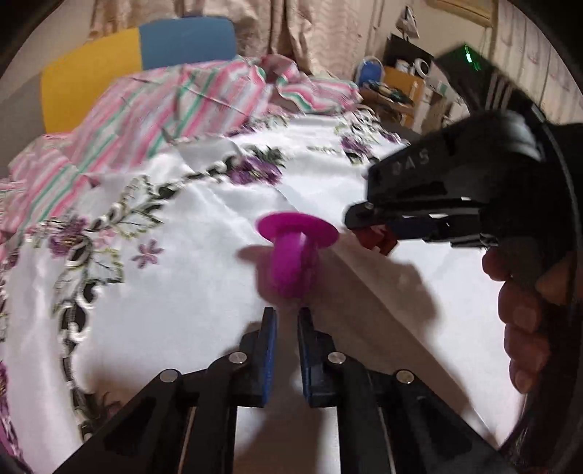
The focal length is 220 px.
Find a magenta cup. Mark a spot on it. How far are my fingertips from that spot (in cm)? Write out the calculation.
Where the fingertips would meet: at (286, 313), depth ≈ 13.1 cm
Magenta cup: at (298, 236), depth ≈ 14.0 cm
Ahead = object depth − fingertip depth = 14.0 − 13.1 = 0.9 cm
Right of the fingertips ≈ 0.8 cm
Down from the fingertips ≈ -4.7 cm
Straight-line distance = √(ahead² + right² + down²) = √(0.9² + 0.8² + (-4.7)²) = 4.9 cm
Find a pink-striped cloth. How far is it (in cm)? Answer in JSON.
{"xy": [146, 107], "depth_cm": 33.4}
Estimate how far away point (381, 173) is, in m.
0.090
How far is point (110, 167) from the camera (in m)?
0.337
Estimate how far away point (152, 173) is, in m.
0.219
